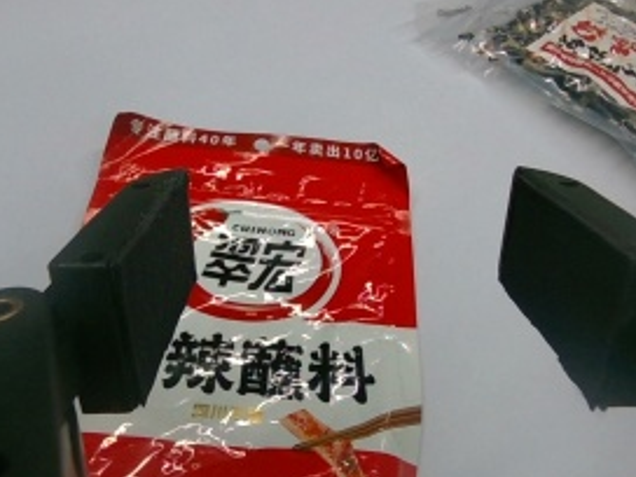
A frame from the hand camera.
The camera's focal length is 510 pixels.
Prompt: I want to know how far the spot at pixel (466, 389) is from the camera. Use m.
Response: 0.217 m

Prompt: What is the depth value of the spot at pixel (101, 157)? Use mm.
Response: 269 mm

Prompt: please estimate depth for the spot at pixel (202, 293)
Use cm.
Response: 22.5 cm

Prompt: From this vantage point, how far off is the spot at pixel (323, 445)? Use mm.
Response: 187 mm

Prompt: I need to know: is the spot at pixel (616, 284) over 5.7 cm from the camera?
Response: yes

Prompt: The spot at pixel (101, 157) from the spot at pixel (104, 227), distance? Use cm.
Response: 20.6 cm

